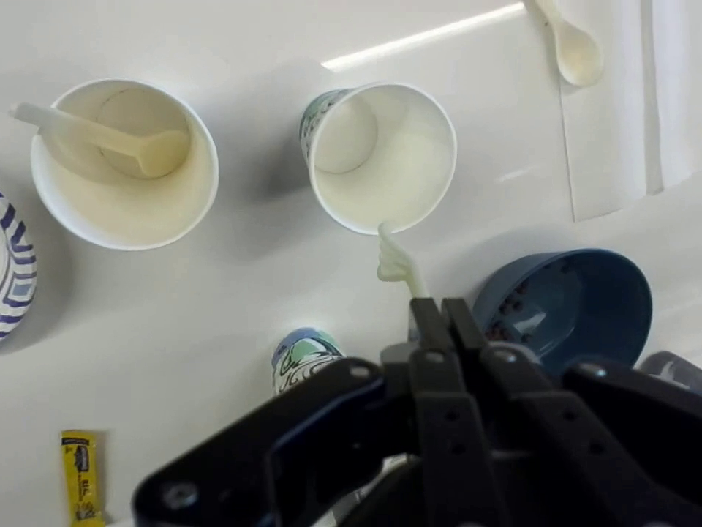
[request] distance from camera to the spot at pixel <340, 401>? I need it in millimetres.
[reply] 109 mm
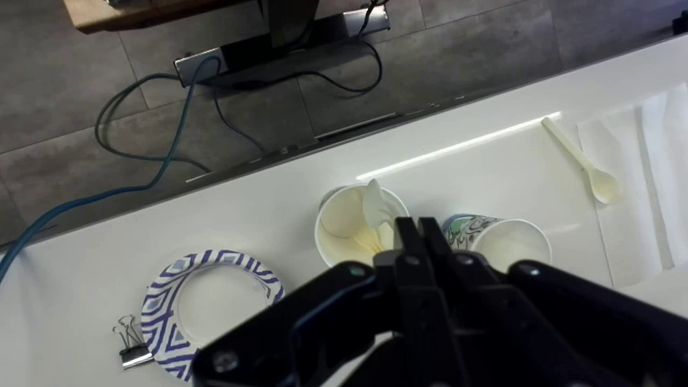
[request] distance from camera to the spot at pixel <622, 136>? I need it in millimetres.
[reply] 501 mm
